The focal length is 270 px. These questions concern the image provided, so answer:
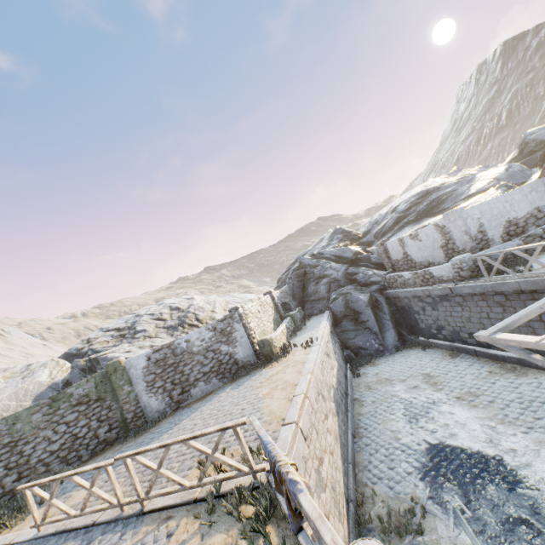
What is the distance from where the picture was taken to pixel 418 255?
15781mm

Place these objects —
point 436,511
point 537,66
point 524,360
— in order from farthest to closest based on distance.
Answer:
point 537,66
point 524,360
point 436,511

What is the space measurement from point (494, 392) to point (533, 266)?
16.6 feet

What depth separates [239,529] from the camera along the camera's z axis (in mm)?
4074

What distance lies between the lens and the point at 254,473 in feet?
17.2

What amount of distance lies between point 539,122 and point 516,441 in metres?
99.2

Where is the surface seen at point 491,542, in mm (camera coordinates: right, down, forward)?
(4511, 5544, 5605)

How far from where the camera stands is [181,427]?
1000 centimetres

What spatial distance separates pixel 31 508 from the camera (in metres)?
6.96

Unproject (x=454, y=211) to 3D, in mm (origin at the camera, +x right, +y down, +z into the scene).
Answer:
(8397, -2812, 12586)

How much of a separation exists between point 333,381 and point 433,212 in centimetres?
2096

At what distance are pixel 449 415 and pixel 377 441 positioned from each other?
8.74 ft

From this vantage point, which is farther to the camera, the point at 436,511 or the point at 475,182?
the point at 475,182

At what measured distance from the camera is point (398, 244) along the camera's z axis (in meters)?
17.1

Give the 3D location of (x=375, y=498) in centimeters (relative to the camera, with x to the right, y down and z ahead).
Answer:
(292, 637, 768)

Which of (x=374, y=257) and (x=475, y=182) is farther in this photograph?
(x=475, y=182)

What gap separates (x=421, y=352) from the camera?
49.3 feet

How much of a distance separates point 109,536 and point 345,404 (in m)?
9.17

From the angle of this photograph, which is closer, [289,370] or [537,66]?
[289,370]

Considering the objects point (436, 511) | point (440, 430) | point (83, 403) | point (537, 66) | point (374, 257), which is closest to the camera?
point (436, 511)

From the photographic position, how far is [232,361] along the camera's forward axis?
1353cm

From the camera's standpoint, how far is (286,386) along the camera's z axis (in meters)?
9.45

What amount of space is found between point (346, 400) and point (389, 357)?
5.28 meters
